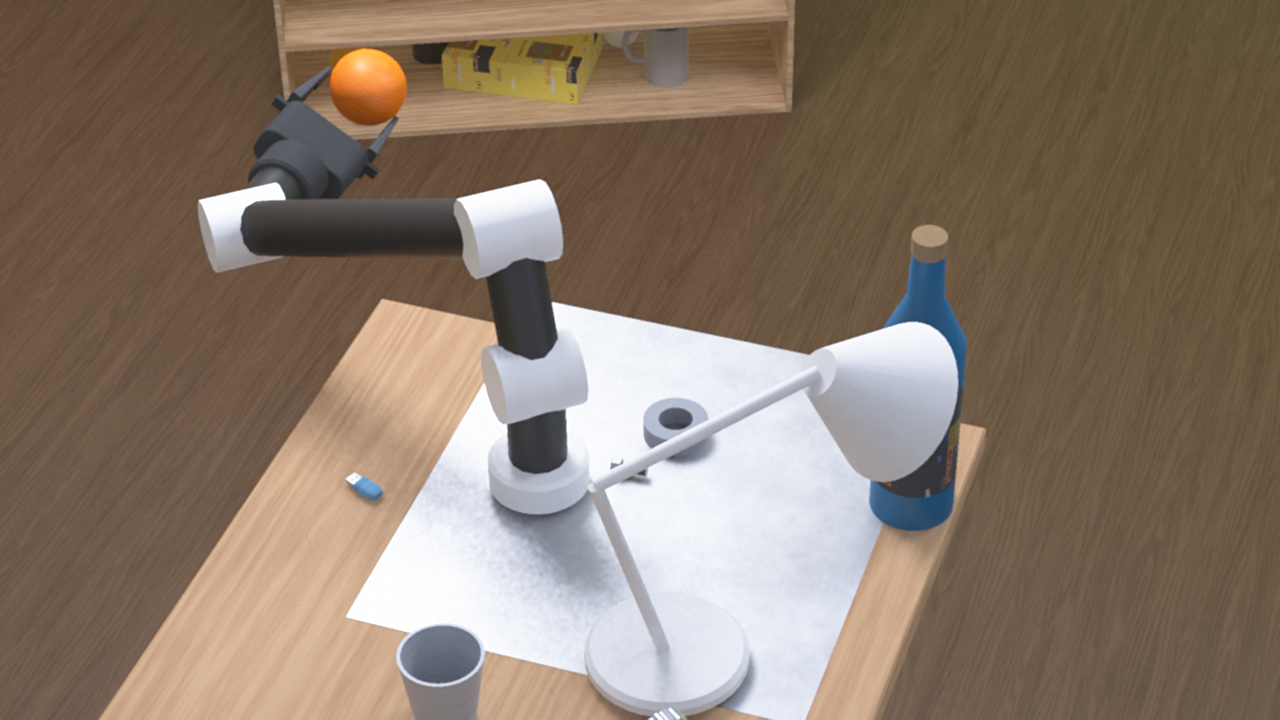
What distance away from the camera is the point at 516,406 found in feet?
7.884

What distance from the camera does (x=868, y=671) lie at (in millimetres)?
2333

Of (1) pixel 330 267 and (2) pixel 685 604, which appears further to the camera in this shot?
(1) pixel 330 267

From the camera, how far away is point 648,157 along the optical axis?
429.6cm

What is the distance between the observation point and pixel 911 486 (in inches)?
95.65

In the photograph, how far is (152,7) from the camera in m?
4.643

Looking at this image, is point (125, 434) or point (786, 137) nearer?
point (125, 434)

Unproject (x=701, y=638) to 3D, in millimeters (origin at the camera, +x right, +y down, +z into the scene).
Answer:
(52, 236, 2339)

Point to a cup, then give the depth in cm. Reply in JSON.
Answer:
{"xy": [442, 671], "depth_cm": 229.7}

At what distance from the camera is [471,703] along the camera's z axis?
225.7 centimetres

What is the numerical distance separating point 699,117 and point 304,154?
1742mm

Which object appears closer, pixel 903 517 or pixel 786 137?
pixel 903 517

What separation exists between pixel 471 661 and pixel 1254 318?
200.4 cm

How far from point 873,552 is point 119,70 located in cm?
239.6

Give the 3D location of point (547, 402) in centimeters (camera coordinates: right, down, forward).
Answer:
(-8.1, 3.7, 241.4)

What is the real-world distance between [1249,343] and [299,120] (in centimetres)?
170.6

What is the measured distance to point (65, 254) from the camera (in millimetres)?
4122

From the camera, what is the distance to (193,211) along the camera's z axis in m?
4.201
